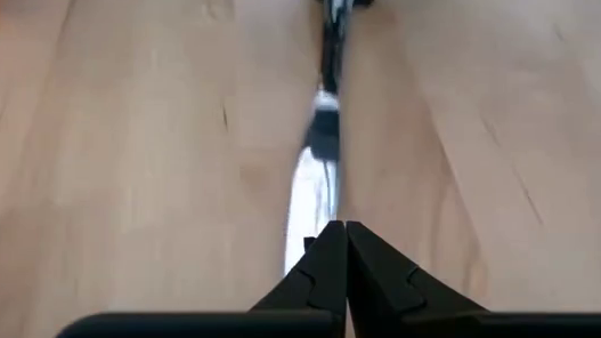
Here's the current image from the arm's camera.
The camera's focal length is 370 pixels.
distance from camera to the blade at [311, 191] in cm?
14.5cm

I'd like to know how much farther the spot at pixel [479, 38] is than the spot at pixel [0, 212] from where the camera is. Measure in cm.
5.4cm

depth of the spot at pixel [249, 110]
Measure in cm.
16.5cm

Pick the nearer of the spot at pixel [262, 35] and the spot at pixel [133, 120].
the spot at pixel [133, 120]

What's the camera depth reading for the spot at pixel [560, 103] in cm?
17.3cm

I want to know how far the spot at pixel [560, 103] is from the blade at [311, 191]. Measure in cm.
13.0cm

